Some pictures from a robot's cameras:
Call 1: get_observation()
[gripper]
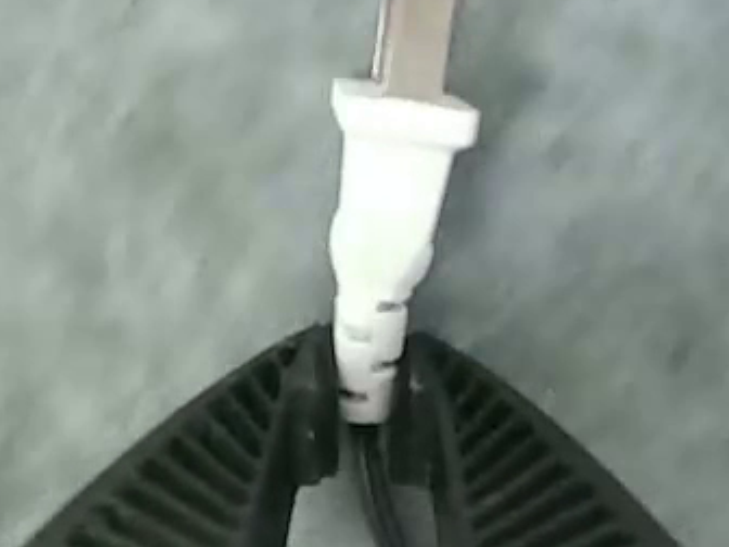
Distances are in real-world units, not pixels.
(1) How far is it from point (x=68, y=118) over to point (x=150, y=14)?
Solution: My estimate is 0.017 m.
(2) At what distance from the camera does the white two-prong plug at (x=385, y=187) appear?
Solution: The camera is 0.111 m from the white two-prong plug at (x=385, y=187).
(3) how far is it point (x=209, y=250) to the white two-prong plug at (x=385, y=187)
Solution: Straight line: 0.030 m.
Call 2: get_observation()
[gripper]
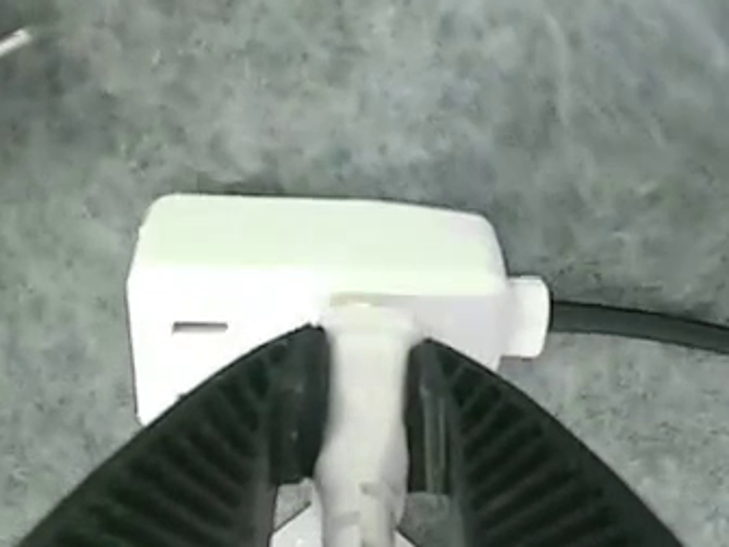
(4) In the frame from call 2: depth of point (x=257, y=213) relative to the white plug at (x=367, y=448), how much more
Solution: Point (x=257, y=213) is farther by 0.022 m.
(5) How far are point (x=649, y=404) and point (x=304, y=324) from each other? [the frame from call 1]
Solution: Straight line: 0.046 m.
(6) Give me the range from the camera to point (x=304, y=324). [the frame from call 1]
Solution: That's 0.129 m.
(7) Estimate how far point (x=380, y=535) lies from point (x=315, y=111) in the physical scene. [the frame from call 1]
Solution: approx 0.055 m
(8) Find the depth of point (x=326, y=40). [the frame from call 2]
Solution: Close to 0.134 m.
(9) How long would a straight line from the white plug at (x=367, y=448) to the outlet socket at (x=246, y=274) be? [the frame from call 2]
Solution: Approximately 0.028 m.
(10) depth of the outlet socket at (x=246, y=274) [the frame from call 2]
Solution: I'd estimate 0.129 m.
